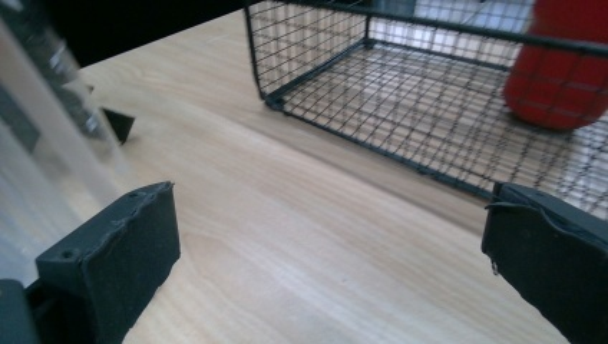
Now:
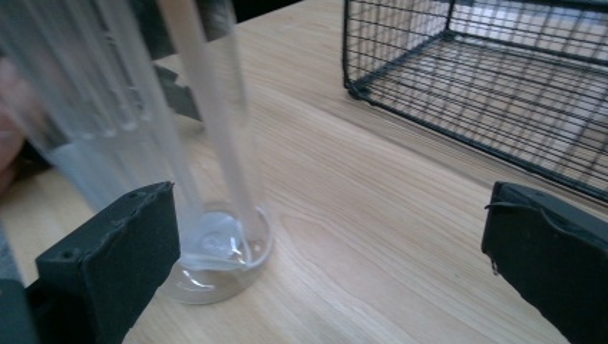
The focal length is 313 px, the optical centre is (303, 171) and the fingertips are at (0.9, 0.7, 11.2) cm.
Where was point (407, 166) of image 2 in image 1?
[313, 176]
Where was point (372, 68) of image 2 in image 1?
[290, 78]
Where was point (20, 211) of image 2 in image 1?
out of view
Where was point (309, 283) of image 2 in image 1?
[201, 300]
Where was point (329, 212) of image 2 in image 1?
[231, 227]
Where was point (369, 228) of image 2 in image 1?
[267, 240]
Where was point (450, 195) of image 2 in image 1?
[349, 201]
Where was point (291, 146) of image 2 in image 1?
[203, 162]
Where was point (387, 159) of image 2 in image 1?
[295, 170]
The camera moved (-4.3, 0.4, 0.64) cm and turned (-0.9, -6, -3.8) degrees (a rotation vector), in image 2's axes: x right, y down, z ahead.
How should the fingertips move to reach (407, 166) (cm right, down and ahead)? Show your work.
Match in image 1: (313, 176)
Lens distortion: small
With the camera's turn undone = (313, 176) rotated by (0.9, 6, 3.8) degrees = (346, 173)
Disparity in x = 346 - 407 = -61 px
Pixels from centre = 346 - 303 = 43 px
Depth = (focal length * move right - pixels from centre * move ahead) / disparity = (313 * (-4.3) - 43 * 0.64) / (-61) = (-1345.9 - 27.52) / (-61) = -1373.42 / (-61) = 22.5 cm
Right of the camera = (x - centre x) * depth / focal length = (407 - 303) * 22.5 / 313 = 7.5 cm
Down from the camera = (y - centre y) * depth / focal length = (166 - 171) * 22.5 / 313 = -0.4 cm
From the fingertips = (right, down, depth) - fingertips = (7.5, -0.4, 22.5) - (0.9, 0.7, 11.2) = (6.6, -1.1, 11.3) cm
Between the fingers? no
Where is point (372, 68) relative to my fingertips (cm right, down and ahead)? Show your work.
Match in image 1: (290, 78)
Lens distortion: small
With the camera's turn undone = (290, 78) rotated by (0.9, 6, 3.8) degrees = (329, 73)
Disparity in x = 329 - 372 = -43 px
Pixels from centre = 329 - 303 = 26 px
Depth = (focal length * move right - pixels from centre * move ahead) / disparity = (313 * (-4.3) - 26 * 0.64) / (-43) = (-1345.9 - 16.64) / (-43) = -1362.54 / (-43) = 31.7 cm
Right of the camera = (x - centre x) * depth / focal length = (372 - 303) * 31.7 / 313 = 7.0 cm
Down from the camera = (y - centre y) * depth / focal length = (68 - 171) * 31.7 / 313 = -10.4 cm
From the fingertips = (right, down, depth) - fingertips = (7.0, -10.4, 31.7) - (0.9, 0.7, 11.2) = (6.1, -11.1, 20.5) cm
Between the fingers? no
